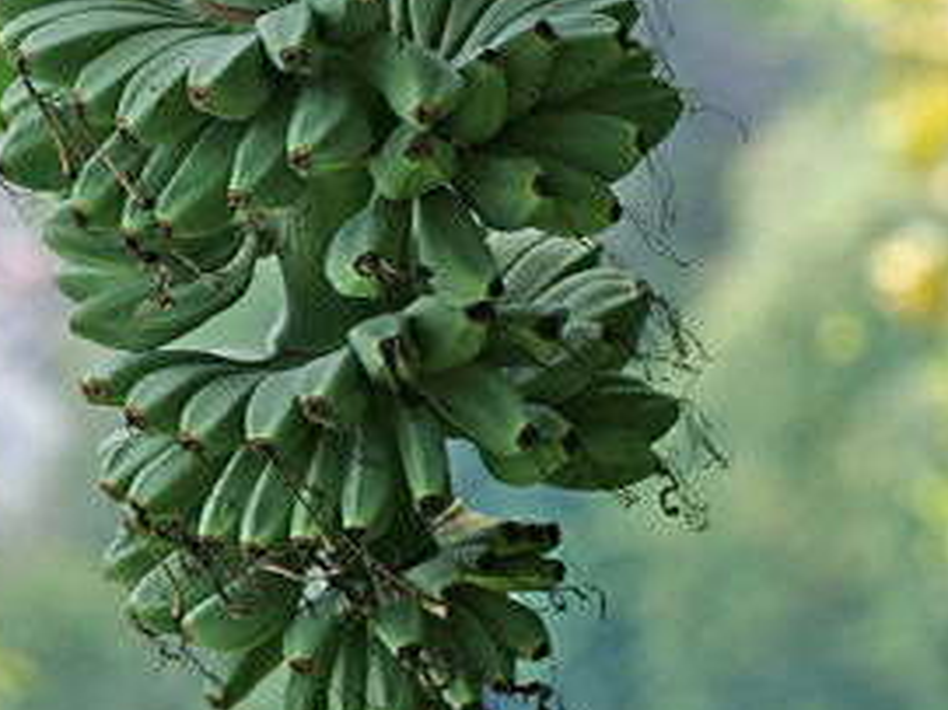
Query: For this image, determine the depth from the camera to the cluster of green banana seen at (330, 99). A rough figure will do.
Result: around 116 cm
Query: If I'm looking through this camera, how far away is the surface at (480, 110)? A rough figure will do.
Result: around 117 cm
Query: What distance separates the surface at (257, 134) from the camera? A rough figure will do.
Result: around 118 cm
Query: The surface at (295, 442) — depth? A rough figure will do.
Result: around 119 cm
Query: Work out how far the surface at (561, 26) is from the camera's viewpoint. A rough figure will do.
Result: around 119 cm
